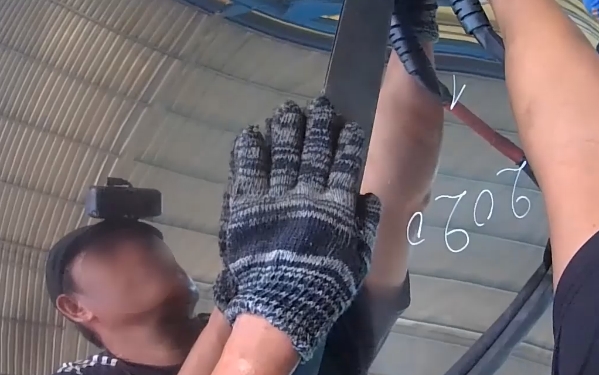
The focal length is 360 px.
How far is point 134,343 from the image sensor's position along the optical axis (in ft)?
2.480

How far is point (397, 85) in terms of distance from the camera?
53.0cm

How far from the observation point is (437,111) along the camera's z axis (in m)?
0.490

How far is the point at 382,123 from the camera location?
0.547 m

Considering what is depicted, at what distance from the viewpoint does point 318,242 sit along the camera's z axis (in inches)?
9.99

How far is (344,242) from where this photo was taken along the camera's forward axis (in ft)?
0.857

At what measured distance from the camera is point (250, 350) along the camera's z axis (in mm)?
230

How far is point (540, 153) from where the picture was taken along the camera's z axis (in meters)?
0.217
